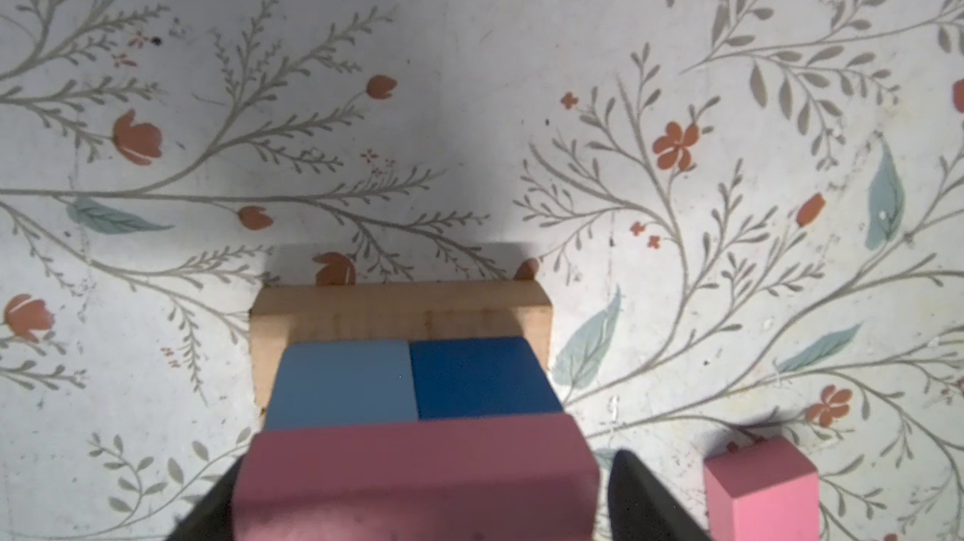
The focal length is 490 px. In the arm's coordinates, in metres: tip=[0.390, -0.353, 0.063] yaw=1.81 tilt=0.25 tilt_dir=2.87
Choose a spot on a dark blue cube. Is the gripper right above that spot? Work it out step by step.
Dark blue cube: pixel (480, 376)
Where the gripper would land: (431, 484)
Offset right in the image ≈ 0.014 m
Offset up in the image ≈ 0.011 m
Image right, in the arm's axes = (cos(yaw), sin(yaw)) = (cos(1.81), sin(1.81)) = (-0.237, 0.972)
Image up, in the arm's axes = (-sin(yaw), cos(yaw)) = (-0.972, -0.237)
Move = offset right × image right + offset up × image up = 0.014 × (-0.237, 0.972) + 0.011 × (-0.972, -0.237) = (-0.014, 0.011) m
New position = tip + move = (0.390, -0.353) + (-0.014, 0.011) = (0.376, -0.342) m
Length of the move = √((-0.014)² + 0.011²) = 0.018 m
Lined up (within 0.02 m)? 0.018 < 0.02, so yes
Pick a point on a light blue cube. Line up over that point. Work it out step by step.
Light blue cube: pixel (341, 383)
Where the gripper would land: (431, 484)
Offset right in the image ≈ -0.017 m
Offset up in the image ≈ 0.011 m
Image right, in the arm's axes = (cos(yaw), sin(yaw)) = (cos(1.81), sin(1.81)) = (-0.237, 0.972)
Image up, in the arm's axes = (-sin(yaw), cos(yaw)) = (-0.972, -0.237)
Move = offset right × image right + offset up × image up = -0.017 × (-0.237, 0.972) + 0.011 × (-0.972, -0.237) = (-0.007, -0.019) m
New position = tip + move = (0.390, -0.353) + (-0.007, -0.019) = (0.383, -0.372) m
Length of the move = √((-0.007)² + (-0.019)²) = 0.02025 m
Lined up to begin with (within 0.02 m)? 0.02025 ≥ 0.02, so no
